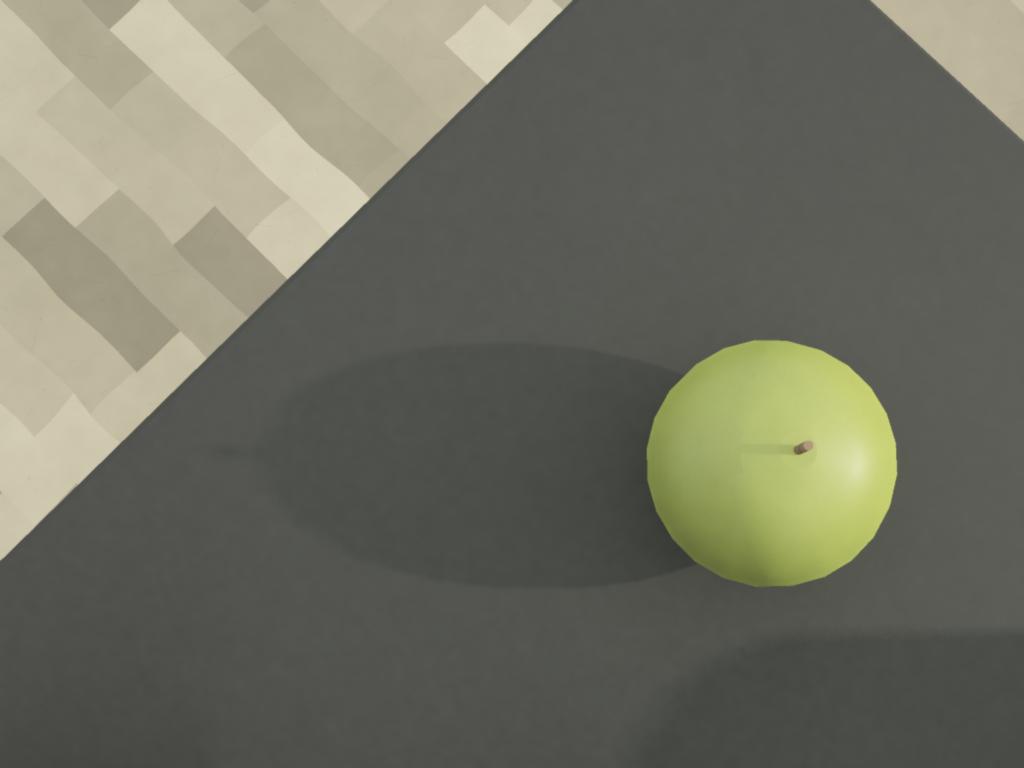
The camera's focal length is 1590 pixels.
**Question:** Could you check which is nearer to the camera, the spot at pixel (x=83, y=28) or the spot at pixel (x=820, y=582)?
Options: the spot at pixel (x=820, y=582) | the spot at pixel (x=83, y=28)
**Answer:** the spot at pixel (x=820, y=582)

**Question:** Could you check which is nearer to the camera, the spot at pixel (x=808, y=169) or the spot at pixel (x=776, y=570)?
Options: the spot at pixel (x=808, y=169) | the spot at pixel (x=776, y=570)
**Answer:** the spot at pixel (x=776, y=570)

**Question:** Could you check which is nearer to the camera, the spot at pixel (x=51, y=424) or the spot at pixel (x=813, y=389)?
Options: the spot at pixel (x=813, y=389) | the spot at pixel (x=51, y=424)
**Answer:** the spot at pixel (x=813, y=389)

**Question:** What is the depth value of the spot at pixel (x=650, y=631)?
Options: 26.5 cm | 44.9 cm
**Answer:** 44.9 cm

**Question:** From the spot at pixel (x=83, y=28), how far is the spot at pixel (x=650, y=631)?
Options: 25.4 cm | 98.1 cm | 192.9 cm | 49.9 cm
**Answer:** 98.1 cm

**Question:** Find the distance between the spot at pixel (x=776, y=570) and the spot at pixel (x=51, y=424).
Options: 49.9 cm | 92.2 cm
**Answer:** 92.2 cm

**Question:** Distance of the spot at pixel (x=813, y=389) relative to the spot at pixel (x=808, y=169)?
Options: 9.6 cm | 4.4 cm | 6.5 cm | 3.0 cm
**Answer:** 9.6 cm

